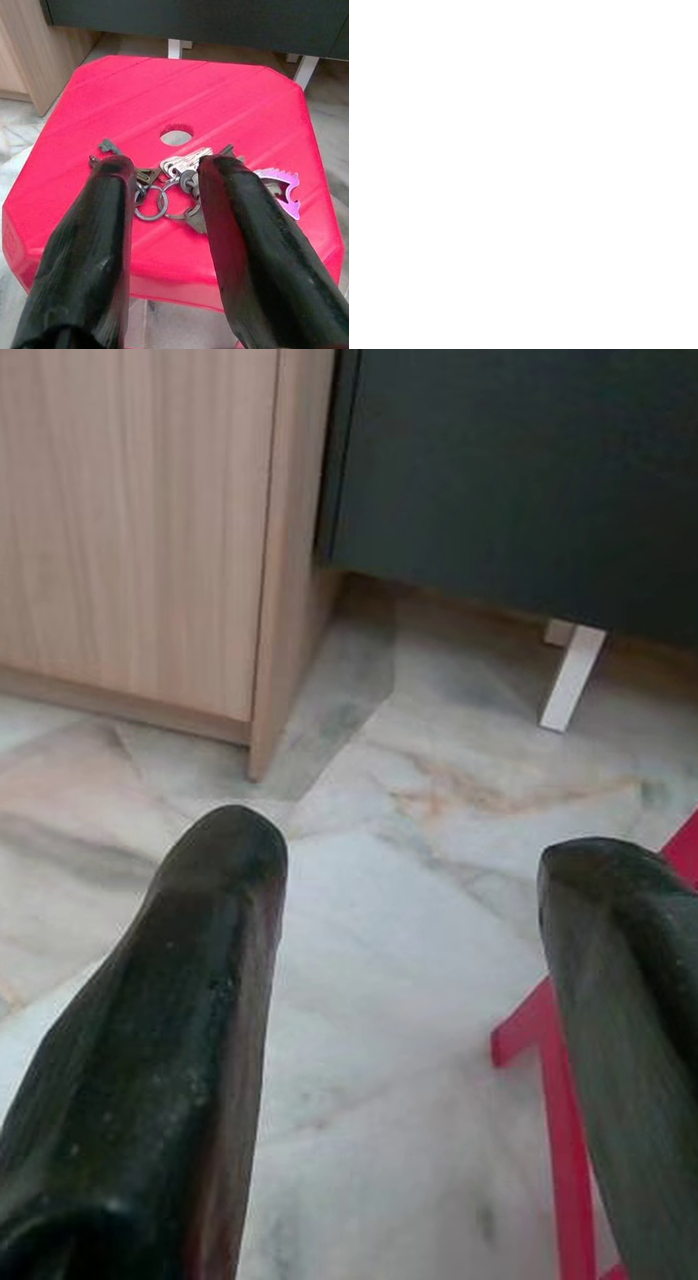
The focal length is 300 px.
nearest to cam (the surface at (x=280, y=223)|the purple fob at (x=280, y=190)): surface at (x=280, y=223)
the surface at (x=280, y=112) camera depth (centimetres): 30.8
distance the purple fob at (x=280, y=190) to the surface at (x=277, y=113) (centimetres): 10.0
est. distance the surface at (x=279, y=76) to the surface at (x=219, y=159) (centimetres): 30.4
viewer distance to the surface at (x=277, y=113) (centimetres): 30.7
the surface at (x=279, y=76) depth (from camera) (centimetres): 35.0
